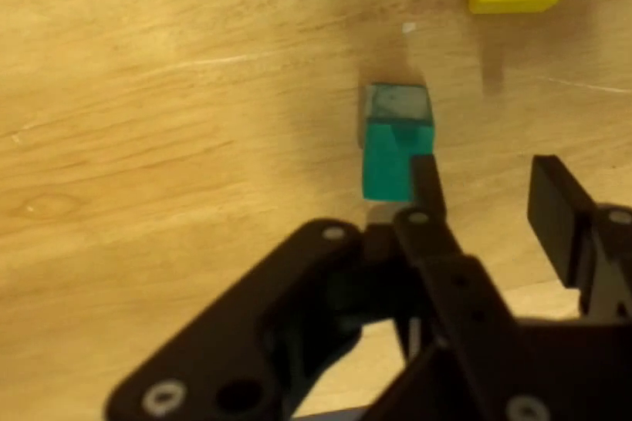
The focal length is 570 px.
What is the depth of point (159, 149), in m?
0.23
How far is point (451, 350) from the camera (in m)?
0.08
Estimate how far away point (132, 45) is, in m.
0.21
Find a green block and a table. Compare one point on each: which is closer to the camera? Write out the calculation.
Green block: pixel (393, 136), depth: about 18.4 cm
Table: pixel (127, 120), depth: about 22.6 cm
Depths: 18.4 < 22.6
Answer: green block
